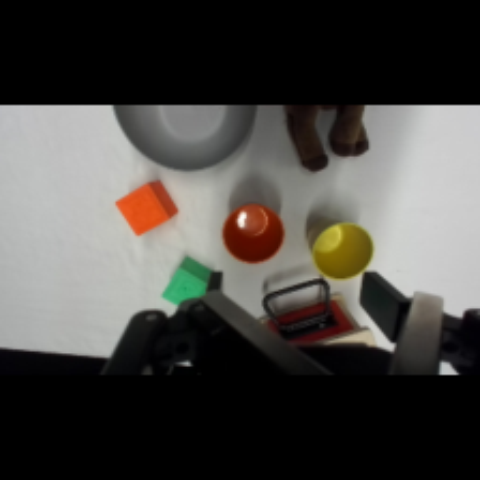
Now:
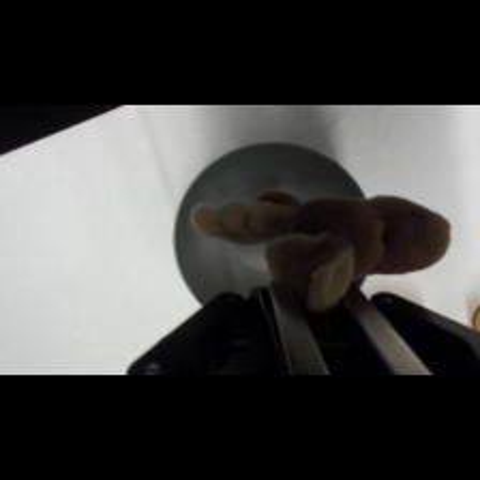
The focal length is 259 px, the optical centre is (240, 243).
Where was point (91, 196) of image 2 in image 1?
out of view
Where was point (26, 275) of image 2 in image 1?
out of view
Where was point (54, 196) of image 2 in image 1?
out of view
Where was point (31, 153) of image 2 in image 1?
out of view
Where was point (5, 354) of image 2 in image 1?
out of view
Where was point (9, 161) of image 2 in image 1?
out of view
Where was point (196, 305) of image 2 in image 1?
[115, 147]
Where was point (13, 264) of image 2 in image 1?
out of view
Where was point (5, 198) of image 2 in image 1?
out of view
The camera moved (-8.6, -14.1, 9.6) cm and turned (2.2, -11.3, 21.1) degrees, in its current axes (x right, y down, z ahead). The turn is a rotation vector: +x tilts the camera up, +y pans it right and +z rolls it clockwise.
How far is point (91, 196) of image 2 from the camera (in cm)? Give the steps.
Same point in image 1: out of view, so can't triangulate
Depth by eye ≈ 29.4 cm
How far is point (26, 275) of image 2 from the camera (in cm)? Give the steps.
Same point in image 1: out of view, so can't triangulate
Depth by eye ≈ 33.0 cm
